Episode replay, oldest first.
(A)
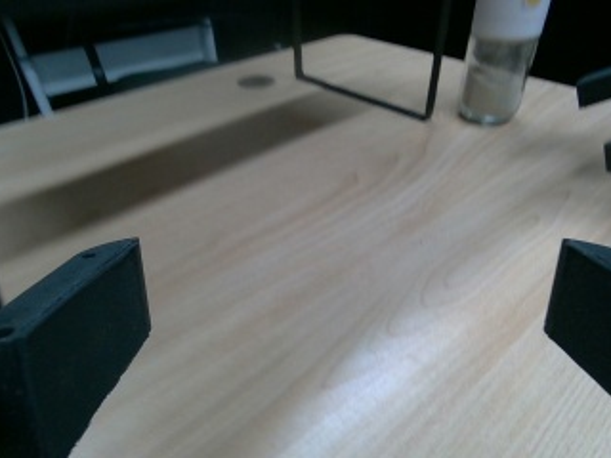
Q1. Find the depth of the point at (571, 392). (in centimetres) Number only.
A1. 15.3

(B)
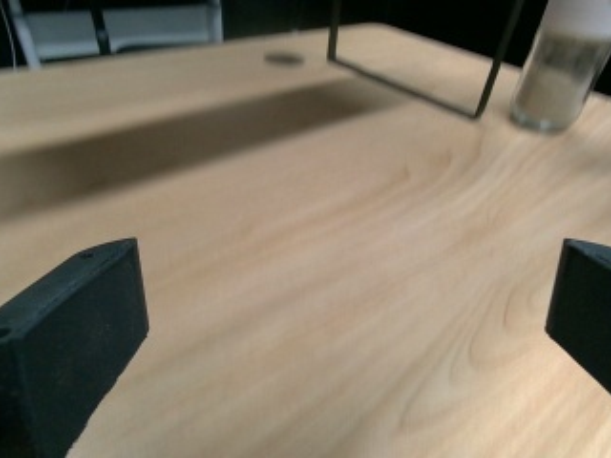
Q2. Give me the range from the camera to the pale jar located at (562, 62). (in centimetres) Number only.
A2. 34.2

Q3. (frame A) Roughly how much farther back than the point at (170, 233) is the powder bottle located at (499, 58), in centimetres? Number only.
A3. 8.6

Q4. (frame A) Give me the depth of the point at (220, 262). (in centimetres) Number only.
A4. 21.3

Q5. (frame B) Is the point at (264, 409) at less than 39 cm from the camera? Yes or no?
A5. yes

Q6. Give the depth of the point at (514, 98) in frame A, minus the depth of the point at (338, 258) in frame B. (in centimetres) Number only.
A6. 10.6

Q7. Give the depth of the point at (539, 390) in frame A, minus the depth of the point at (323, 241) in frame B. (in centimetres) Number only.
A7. -8.0

